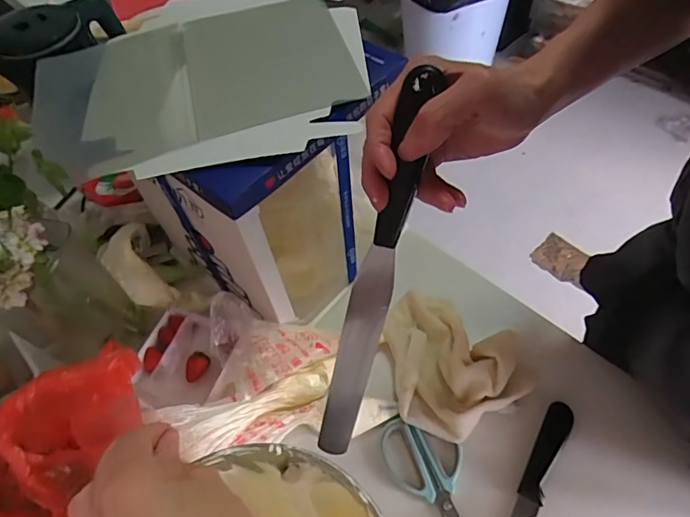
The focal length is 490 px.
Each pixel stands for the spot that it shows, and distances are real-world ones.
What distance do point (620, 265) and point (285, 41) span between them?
0.515m

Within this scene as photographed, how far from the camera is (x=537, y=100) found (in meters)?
0.328

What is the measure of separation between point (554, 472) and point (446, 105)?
0.455 metres

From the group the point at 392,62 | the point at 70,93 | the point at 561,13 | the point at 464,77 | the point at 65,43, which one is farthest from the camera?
the point at 561,13

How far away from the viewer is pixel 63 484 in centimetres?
43.4

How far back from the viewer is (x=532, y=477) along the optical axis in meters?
0.547

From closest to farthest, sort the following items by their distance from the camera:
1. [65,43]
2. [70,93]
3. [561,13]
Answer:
[70,93] → [65,43] → [561,13]

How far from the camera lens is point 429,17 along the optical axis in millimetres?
1908

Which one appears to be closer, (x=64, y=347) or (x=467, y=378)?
(x=467, y=378)

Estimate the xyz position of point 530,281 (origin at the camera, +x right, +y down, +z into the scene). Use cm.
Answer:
(63.6, 8.1, 165.5)

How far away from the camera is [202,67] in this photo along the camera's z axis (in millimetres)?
659

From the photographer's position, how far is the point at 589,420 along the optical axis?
1.880ft

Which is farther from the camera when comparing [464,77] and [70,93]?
[70,93]

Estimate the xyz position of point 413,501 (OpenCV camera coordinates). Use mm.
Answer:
(77, 272, 543)

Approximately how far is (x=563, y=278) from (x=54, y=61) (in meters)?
1.496

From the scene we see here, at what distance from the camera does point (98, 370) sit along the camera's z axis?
461 mm

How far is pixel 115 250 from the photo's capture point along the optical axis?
2.262ft

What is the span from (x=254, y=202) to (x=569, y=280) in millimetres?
1391

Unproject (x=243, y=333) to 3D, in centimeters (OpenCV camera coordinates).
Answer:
(-13.1, 9.7, 62.5)

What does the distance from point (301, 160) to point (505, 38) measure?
6.735 feet

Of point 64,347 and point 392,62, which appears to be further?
point 64,347

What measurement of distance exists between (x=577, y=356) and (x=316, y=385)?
0.350 metres

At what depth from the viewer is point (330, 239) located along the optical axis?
70.7 centimetres
